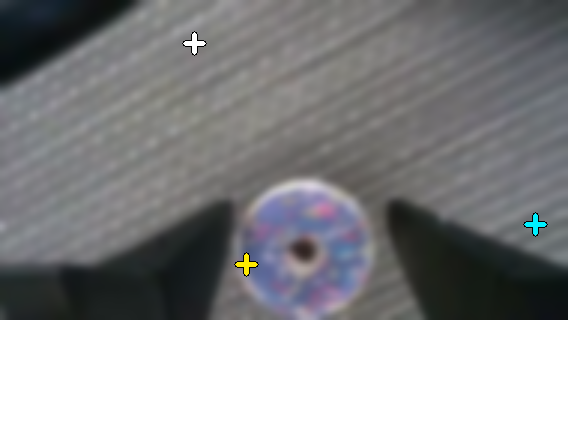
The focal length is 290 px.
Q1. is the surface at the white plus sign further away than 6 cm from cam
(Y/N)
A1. Y.

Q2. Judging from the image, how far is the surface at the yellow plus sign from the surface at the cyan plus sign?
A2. Approximately 11.6 cm.

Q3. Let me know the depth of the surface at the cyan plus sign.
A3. Approximately 11.4 cm.

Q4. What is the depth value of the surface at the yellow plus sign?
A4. Approximately 10.5 cm.

